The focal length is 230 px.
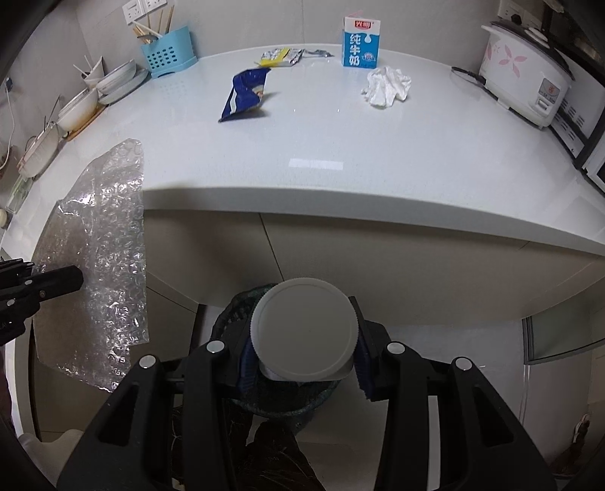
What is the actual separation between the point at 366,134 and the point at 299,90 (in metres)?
0.145

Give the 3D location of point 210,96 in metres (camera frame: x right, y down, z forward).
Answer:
(-0.161, -0.248, 0.302)

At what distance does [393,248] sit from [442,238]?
6.7 centimetres

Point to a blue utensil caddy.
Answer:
(168, 54)

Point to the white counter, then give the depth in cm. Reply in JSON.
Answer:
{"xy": [340, 150], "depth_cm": 21.3}

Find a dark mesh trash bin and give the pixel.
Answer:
(235, 309)

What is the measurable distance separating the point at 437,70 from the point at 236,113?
1.600 feet

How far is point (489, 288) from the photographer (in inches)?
14.85

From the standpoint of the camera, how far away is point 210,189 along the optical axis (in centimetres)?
20.1

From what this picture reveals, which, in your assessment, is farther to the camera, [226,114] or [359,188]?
[226,114]

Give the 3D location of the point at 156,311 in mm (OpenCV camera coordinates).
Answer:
(-492, 210, 620)

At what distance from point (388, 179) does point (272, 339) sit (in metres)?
0.174

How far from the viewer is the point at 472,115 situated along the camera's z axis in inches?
10.60

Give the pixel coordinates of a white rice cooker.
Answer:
(525, 79)

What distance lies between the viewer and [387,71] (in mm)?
256

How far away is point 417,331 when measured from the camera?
890mm

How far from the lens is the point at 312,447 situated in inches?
27.29

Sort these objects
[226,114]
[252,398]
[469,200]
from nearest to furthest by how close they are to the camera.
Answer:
1. [469,200]
2. [226,114]
3. [252,398]

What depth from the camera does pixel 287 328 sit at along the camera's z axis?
0.073 meters

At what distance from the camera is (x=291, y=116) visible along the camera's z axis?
0.247 m

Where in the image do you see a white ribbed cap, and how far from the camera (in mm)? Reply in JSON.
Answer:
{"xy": [304, 328], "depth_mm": 73}

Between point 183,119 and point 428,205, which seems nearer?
point 428,205
